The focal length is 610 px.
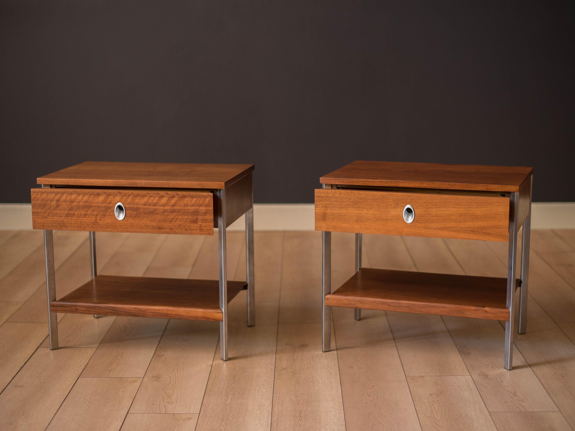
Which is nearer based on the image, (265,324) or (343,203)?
(343,203)

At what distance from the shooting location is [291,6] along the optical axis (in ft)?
10.3

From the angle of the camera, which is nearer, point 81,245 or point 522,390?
point 522,390

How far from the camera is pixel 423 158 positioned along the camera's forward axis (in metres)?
3.24

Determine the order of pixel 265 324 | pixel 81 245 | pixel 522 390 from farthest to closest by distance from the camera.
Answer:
1. pixel 81 245
2. pixel 265 324
3. pixel 522 390

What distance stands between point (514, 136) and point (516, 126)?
5 centimetres

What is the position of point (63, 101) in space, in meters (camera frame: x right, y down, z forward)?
(-1.20, -0.61, 3.27)

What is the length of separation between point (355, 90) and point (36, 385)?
7.26 ft

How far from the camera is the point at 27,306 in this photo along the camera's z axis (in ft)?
7.05

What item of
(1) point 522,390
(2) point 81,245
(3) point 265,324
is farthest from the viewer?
(2) point 81,245

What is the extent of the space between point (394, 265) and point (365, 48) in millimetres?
1198

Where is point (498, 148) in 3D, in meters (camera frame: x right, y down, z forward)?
(1.11, -0.36, 3.21)

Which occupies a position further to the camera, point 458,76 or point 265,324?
point 458,76

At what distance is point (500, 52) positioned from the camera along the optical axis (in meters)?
3.12

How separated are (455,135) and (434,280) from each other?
1.57 meters

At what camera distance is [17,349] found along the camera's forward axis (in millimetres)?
1788

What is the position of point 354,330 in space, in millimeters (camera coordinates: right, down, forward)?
(214, 366, 1932)

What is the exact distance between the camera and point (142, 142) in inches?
129

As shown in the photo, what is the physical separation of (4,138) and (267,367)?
2.35 m

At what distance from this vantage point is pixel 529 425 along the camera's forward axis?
1.36 metres

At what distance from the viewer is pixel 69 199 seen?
63.8 inches

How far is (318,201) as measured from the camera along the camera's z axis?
1.61 m

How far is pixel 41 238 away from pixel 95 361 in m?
1.61
